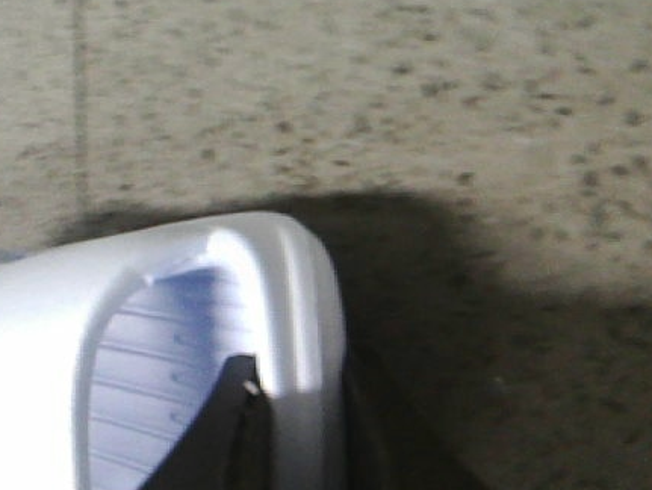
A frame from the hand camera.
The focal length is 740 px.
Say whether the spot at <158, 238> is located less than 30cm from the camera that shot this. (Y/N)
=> Y
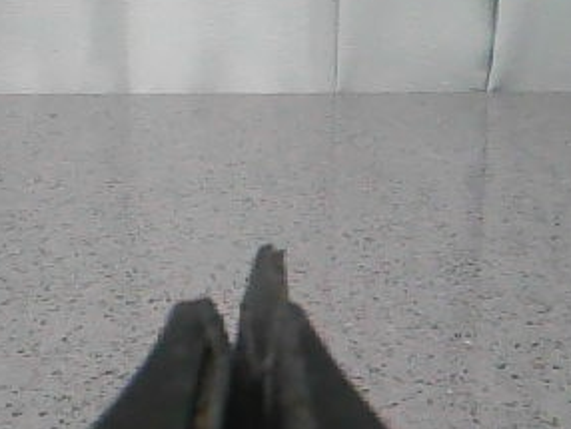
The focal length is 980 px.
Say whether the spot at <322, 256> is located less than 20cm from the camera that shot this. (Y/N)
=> N
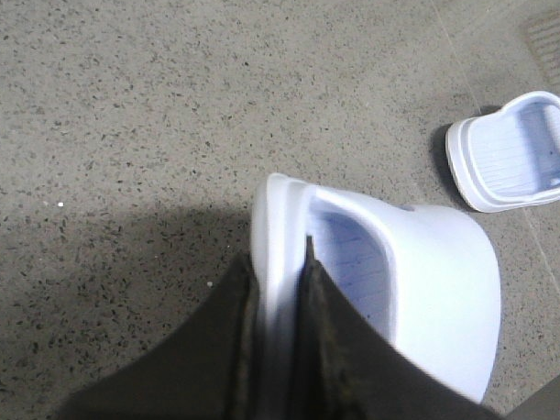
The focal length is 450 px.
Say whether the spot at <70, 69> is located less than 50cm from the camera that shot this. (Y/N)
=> Y
